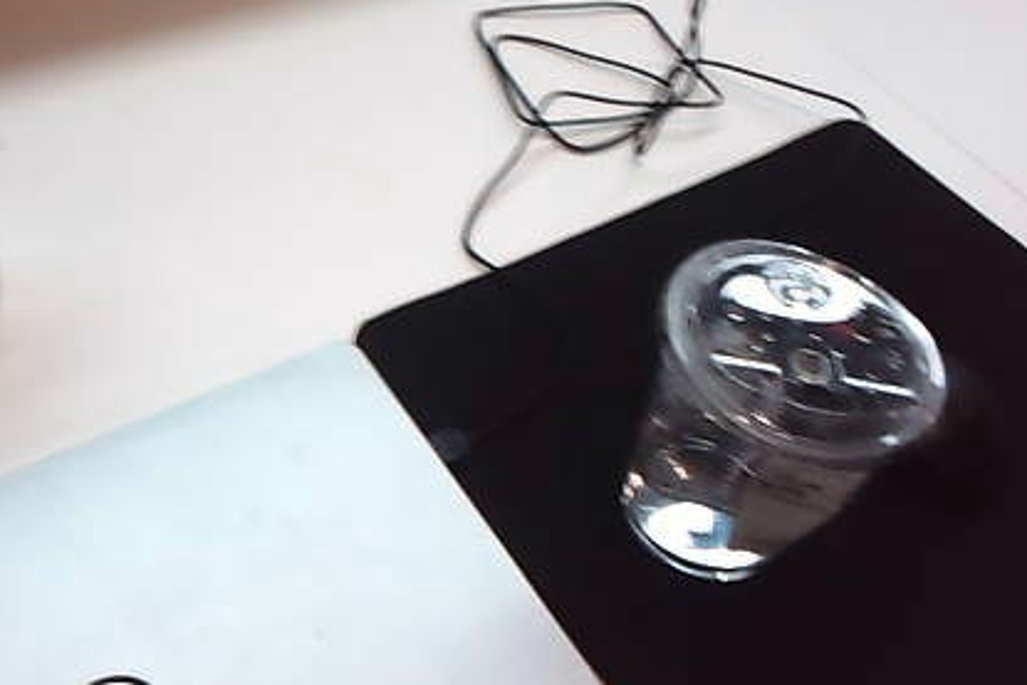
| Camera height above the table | 418 mm |
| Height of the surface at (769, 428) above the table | 117 mm |
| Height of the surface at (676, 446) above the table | 78 mm |
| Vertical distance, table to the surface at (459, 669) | 17 mm |
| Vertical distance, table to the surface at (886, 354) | 124 mm |
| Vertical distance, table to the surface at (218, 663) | 18 mm |
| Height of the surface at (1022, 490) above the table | 0 mm |
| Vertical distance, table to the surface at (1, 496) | 18 mm |
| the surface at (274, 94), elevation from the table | 0 mm |
